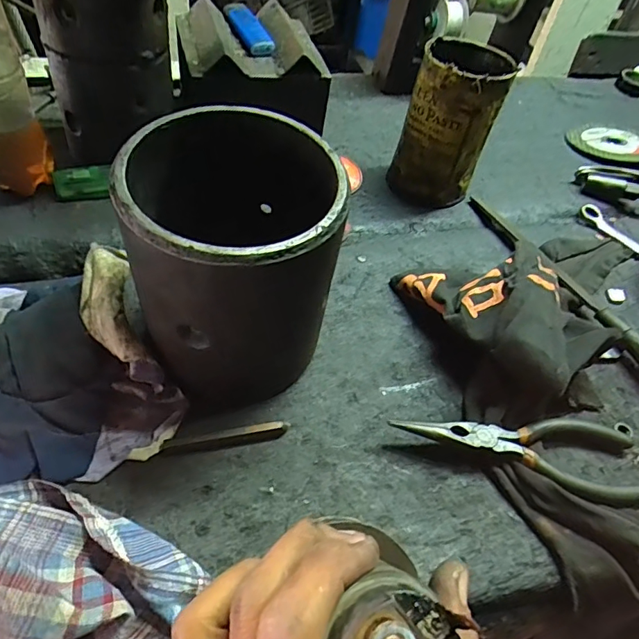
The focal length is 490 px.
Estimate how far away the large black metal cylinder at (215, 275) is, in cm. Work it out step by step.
Endpoints: (228, 105), (228, 405)
Actual span ~ 17.4 cm
Span in the image = 405 - 105 = 300 px
Depth = focal length * actual span / span in the image = 490 * 17.4 / 300 = 28.4 cm
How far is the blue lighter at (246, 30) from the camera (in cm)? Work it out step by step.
Endpoints: (230, 4), (267, 56)
Actual span ~ 5.8 cm
Span in the image = sqrt((267 - 230)**2 + (56 - 4)**2) = 64 px
Depth = focal length * actual span / span in the image = 490 * 5.8 / 64 = 44.4 cm
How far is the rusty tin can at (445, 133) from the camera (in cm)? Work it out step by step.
Endpoints: (475, 42), (425, 206)
Actual span ~ 14.8 cm
Span in the image = sqrt((475 - 425)**2 + (206 - 42)**2) = 171 px
Depth = focal length * actual span / span in the image = 490 * 14.8 / 171 = 42.4 cm
